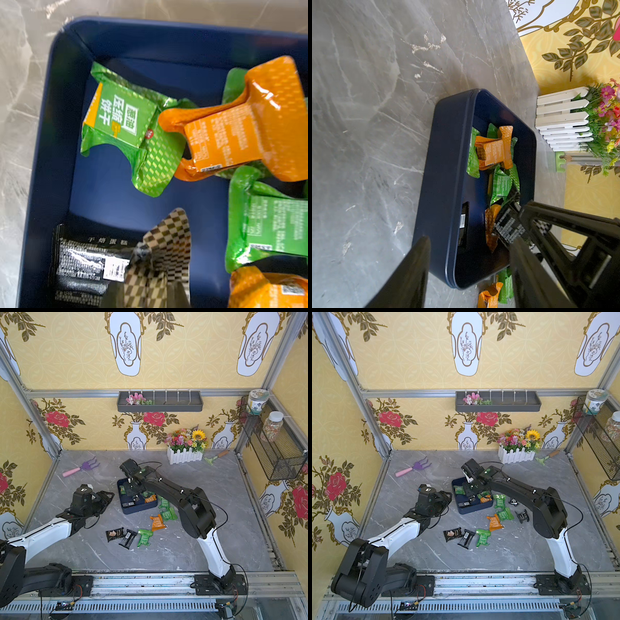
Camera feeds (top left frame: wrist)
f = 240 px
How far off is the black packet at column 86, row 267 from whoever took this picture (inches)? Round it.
Estimated at 7 inches.
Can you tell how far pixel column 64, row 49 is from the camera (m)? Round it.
Roughly 0.14 metres from the viewpoint.
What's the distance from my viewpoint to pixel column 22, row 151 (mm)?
Roughly 190 millimetres from the viewpoint.
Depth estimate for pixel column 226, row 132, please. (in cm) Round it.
Somewhere near 16 centimetres.
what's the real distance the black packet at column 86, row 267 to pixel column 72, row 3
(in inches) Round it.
Around 7 inches, point to point.
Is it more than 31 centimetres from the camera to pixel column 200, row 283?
no
